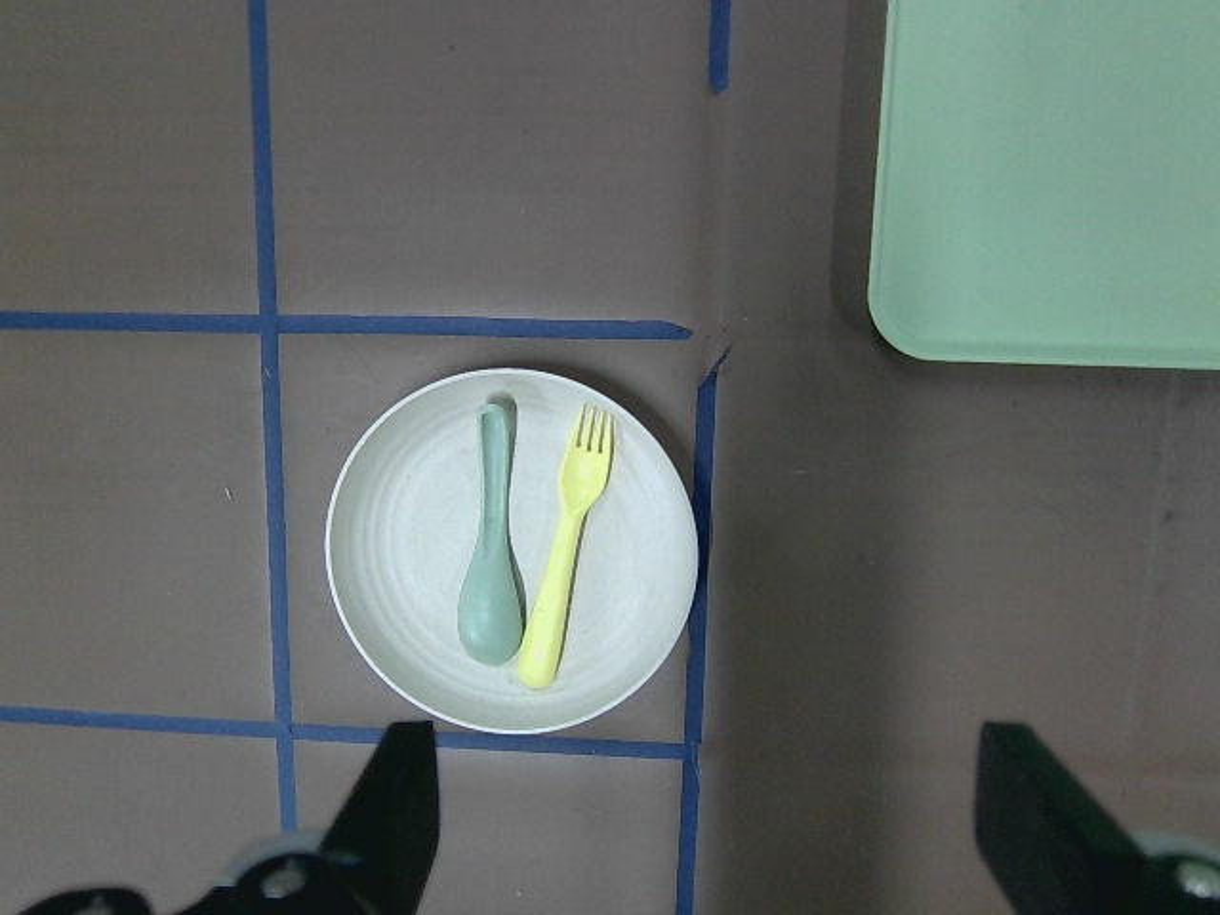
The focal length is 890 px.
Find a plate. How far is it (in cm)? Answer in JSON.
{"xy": [391, 561], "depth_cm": 50.3}
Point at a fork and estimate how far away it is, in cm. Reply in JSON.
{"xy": [563, 553], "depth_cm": 48.5}
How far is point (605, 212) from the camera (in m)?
0.465
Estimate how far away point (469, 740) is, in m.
0.518
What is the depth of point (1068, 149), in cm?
44.1
